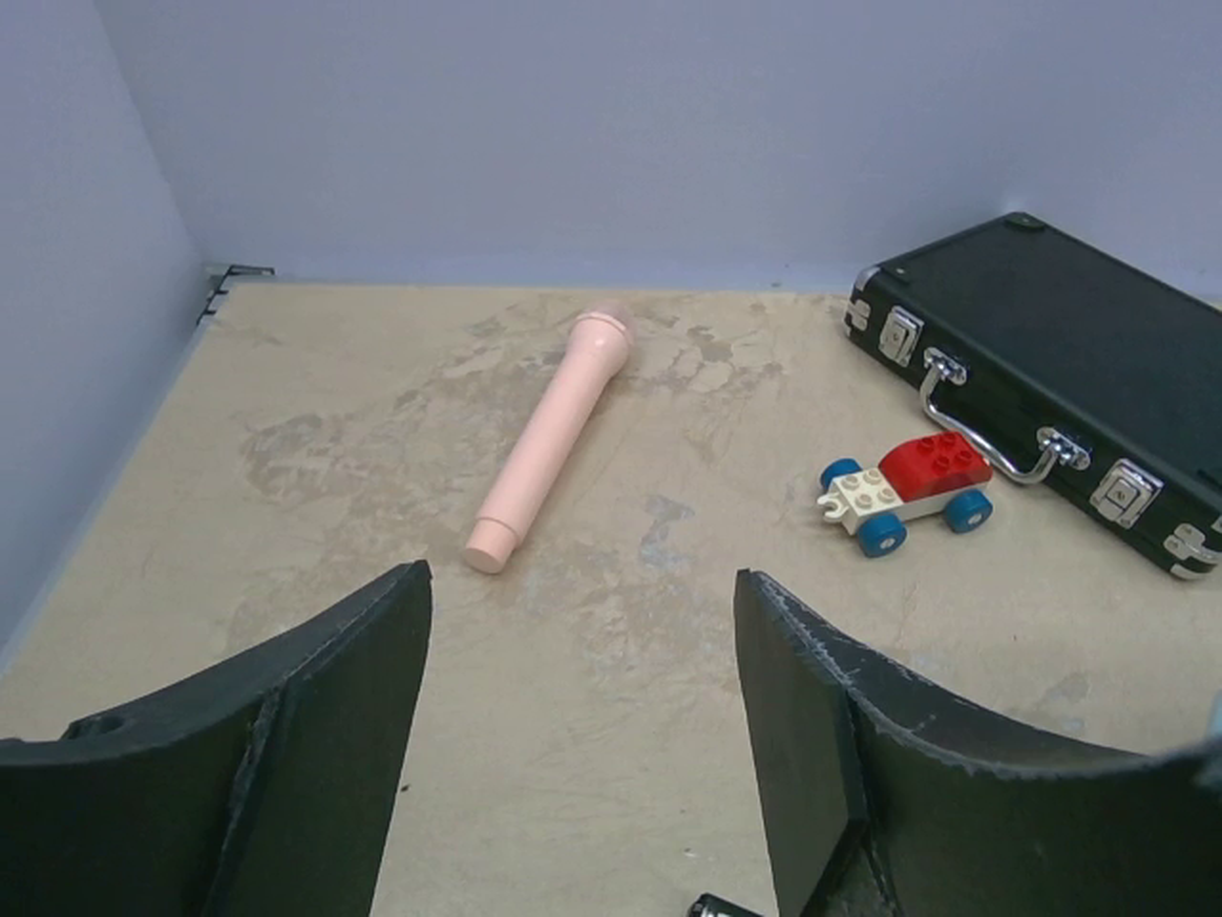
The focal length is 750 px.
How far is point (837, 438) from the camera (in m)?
0.524
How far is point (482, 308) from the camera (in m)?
0.615
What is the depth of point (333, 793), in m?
0.097
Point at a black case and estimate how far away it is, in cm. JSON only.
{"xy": [1072, 363], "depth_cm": 49.3}
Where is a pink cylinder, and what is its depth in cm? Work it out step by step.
Location: (600, 339)
Edge pixels: (527, 425), (571, 448)
Span in pixels = sqrt((571 - 527)^2 + (448 - 425)^2) = 50 px
True span ≈ 3.2 cm
Depth = focal length * true span / span in pixels = 750 * 3.2 / 50 = 48.0 cm
